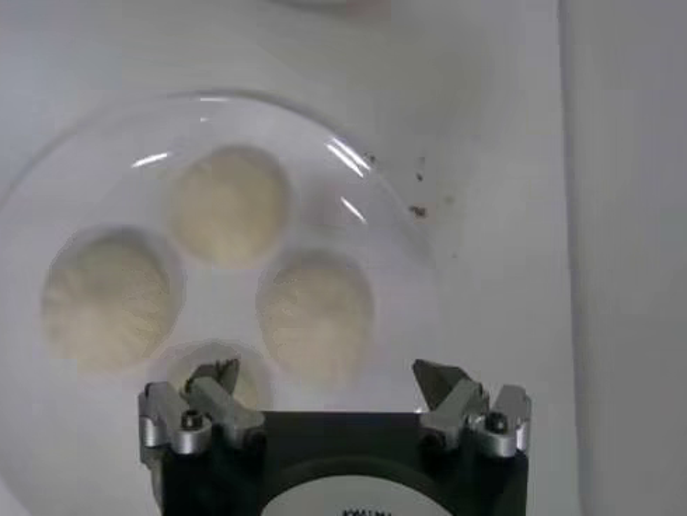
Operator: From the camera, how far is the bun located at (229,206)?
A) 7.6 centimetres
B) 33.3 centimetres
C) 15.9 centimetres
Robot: B) 33.3 centimetres
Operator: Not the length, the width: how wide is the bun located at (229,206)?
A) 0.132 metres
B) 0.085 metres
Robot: B) 0.085 metres
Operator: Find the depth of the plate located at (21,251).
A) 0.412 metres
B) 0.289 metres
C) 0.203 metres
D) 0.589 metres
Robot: B) 0.289 metres
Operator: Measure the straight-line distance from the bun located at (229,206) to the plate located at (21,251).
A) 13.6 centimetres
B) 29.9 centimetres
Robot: A) 13.6 centimetres
